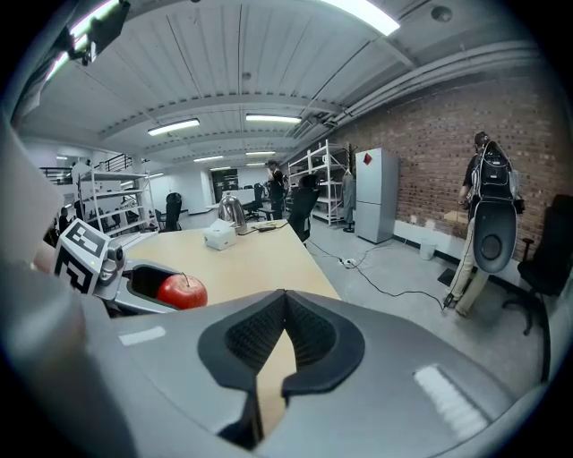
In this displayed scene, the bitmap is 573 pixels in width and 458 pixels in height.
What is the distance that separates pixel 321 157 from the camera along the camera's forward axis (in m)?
3.683

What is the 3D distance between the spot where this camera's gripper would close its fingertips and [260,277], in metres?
0.267

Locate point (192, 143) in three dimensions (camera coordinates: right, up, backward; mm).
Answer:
(-2901, 2517, -3322)

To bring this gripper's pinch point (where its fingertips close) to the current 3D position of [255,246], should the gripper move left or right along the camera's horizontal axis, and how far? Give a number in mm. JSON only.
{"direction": "left", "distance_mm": 123}

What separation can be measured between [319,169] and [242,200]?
7.192ft

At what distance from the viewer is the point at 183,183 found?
4.251 meters

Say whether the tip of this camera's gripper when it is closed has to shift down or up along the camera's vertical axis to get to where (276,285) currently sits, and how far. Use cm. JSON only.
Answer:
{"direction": "down", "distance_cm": 9.6}

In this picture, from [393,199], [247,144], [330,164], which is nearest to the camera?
[393,199]

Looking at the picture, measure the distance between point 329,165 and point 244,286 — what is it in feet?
10.001

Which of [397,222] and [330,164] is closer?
[397,222]

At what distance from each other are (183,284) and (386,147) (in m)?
3.064

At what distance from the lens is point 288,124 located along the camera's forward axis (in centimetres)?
348.4

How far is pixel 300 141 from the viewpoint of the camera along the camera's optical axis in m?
4.490

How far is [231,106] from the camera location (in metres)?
2.226

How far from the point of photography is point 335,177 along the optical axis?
3489mm

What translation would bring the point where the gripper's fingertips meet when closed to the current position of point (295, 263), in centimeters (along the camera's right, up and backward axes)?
(3.5, -6.7, -30.2)

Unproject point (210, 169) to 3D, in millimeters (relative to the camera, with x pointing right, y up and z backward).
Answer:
(-2835, 2069, -4473)

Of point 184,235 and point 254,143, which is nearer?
point 184,235

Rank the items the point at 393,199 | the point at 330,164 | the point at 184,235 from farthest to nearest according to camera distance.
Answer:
the point at 330,164 > the point at 393,199 > the point at 184,235

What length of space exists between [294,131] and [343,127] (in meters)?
1.609

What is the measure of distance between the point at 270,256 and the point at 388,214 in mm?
2288

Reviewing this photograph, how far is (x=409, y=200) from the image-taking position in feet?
5.830

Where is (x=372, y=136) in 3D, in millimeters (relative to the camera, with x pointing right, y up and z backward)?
(1710, 1776, -2166)

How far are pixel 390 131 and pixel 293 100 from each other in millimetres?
1946

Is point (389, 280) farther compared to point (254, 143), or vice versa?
point (254, 143)

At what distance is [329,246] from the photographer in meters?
2.186

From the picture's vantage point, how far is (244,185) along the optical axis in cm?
489.1
